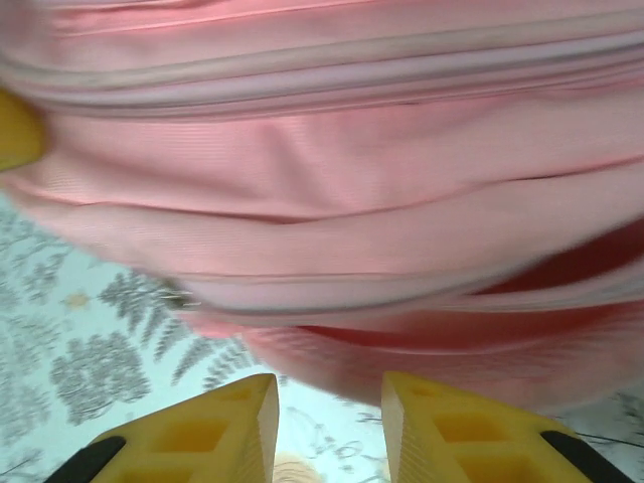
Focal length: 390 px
The depth of the surface at (x=174, y=319) is two hundred thirty-four millimetres.
The range from the camera to the surface at (x=55, y=429) is two hundred thirty-eight millimetres.
In camera coordinates, the surface at (x=129, y=348) has a depth of two hundred thirty-eight millimetres.
In the depth comparison of the surface at (x=108, y=146) and the surface at (x=617, y=404), the closer one is the surface at (x=108, y=146).
When the surface at (x=0, y=139) and the surface at (x=392, y=443) are compared by distance to the camera, the closer is the surface at (x=392, y=443).
The surface at (x=174, y=319) and the surface at (x=0, y=139) are one hundred forty-nine millimetres apart.
